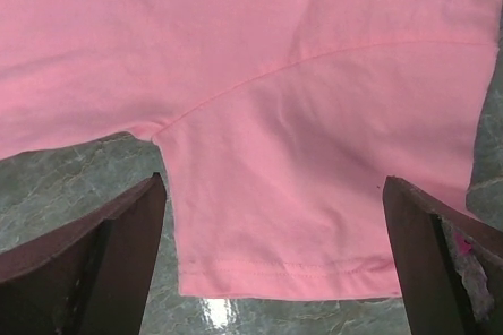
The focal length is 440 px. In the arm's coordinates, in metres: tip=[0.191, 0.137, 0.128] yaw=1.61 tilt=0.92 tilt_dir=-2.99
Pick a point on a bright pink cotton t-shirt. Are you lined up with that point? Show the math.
Bright pink cotton t-shirt: at (282, 18)
Where the gripper would land if it went straight down: (304, 170)
Offset right in the picture ≈ -0.011 m
Offset up in the picture ≈ 0.092 m
Picture right, in the arm's axes = (cos(yaw), sin(yaw)) = (cos(1.61), sin(1.61)) = (-0.039, 0.999)
Picture up, in the arm's axes = (-sin(yaw), cos(yaw)) = (-0.999, -0.039)
Move = offset right × picture right + offset up × picture up = -0.011 × (-0.039, 0.999) + 0.092 × (-0.999, -0.039) = (-0.091, -0.015) m
Goal = tip + move = (0.191, 0.137) + (-0.091, -0.015) = (0.100, 0.122) m
Length of the move = √((-0.091)² + (-0.015)²) = 0.092 m
Lined up (within 0.02 m)? 0.092 ≥ 0.02, so no
